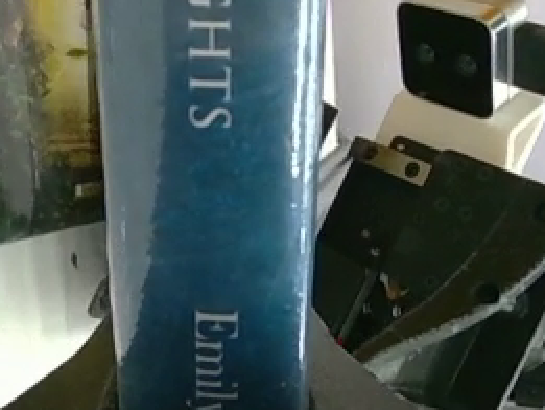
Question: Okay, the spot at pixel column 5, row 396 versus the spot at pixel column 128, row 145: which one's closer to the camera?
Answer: the spot at pixel column 128, row 145

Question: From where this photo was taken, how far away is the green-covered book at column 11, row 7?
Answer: 283 mm

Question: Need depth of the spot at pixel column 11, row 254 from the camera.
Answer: 312 mm

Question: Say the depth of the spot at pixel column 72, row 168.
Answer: 320 mm

